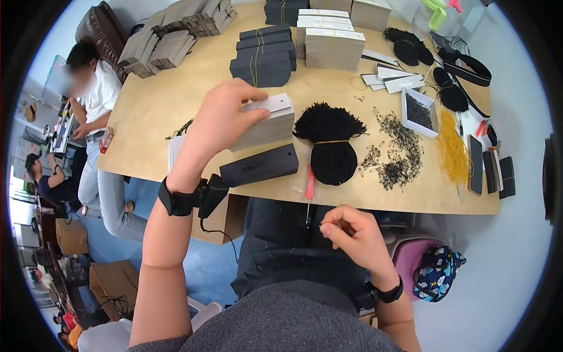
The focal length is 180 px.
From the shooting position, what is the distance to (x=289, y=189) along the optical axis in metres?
0.331

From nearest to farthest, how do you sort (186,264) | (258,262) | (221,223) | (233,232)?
(258,262), (221,223), (233,232), (186,264)

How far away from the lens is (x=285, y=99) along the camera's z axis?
0.849 feet

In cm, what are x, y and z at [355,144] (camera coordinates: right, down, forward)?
(14.4, -7.1, 33.1)

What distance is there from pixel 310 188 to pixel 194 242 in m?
1.030

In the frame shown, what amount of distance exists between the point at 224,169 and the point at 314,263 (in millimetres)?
321

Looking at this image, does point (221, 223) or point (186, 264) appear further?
point (186, 264)

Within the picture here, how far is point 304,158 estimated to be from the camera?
33.7 cm

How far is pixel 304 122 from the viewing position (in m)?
0.333

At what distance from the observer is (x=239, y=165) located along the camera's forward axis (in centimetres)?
27.5

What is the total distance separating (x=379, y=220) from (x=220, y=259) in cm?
100.6

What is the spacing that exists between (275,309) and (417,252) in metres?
0.600

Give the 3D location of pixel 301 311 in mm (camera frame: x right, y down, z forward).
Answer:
(29, 203, 223)

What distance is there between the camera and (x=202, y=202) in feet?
0.780

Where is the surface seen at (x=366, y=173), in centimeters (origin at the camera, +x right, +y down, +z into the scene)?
(16.0, -1.3, 32.0)

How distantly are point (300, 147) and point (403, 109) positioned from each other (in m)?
0.263

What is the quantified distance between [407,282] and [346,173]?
1.909ft

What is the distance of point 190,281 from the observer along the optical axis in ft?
3.433

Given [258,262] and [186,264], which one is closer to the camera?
[258,262]

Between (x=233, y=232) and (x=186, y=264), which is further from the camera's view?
(x=186, y=264)

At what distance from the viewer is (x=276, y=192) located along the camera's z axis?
33.4 cm

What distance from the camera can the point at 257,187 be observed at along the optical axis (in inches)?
13.50

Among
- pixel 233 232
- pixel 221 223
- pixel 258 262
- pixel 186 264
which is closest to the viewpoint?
pixel 258 262
